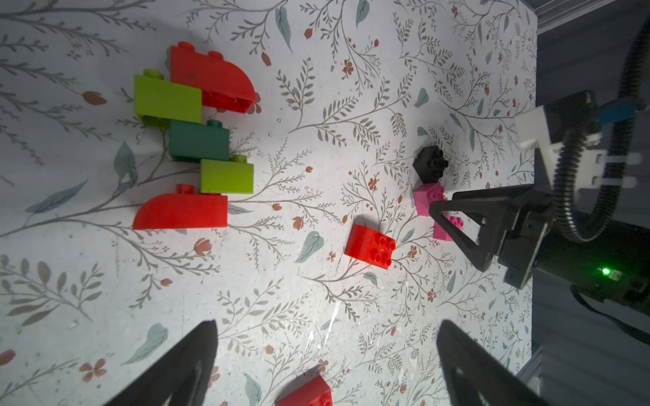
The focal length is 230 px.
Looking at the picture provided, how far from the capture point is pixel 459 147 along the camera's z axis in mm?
339

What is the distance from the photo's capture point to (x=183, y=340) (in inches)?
3.15

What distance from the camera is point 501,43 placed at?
39.4cm

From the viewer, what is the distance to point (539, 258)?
205 millimetres

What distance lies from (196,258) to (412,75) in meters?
0.295

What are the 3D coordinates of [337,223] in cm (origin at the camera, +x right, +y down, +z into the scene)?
(1.4, 2.0, 23.0)

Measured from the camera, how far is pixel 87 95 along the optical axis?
0.436 feet

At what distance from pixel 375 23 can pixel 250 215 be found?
231 millimetres

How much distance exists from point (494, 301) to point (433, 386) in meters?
0.198

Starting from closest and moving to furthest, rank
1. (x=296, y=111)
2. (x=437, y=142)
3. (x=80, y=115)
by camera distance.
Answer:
(x=80, y=115) < (x=296, y=111) < (x=437, y=142)

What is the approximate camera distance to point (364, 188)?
24.6 cm

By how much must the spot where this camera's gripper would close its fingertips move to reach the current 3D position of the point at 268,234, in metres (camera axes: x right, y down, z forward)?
(-0.047, -0.025, 0.098)

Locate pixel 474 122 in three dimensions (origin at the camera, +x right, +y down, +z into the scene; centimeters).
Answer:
(23.8, -11.8, 35.9)

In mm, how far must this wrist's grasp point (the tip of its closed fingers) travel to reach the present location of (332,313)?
147

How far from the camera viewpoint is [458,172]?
340 millimetres

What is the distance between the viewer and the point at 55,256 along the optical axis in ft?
0.422

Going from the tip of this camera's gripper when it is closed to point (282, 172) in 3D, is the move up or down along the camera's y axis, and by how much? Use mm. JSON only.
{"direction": "up", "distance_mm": 75}

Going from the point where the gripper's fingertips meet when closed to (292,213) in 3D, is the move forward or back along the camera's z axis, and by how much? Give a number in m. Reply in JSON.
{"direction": "forward", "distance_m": 0.108}

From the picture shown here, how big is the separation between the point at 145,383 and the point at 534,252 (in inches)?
10.23

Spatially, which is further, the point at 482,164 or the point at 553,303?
the point at 553,303

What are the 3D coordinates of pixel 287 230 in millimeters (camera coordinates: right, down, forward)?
(-32, 23, 202)

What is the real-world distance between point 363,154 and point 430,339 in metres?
0.262

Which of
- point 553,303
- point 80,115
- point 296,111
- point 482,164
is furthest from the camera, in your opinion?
point 553,303

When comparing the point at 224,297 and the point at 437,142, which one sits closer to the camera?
the point at 224,297

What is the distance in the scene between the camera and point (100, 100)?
0.136 m

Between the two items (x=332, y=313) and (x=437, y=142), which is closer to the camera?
(x=332, y=313)

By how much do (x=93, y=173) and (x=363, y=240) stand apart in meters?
0.206
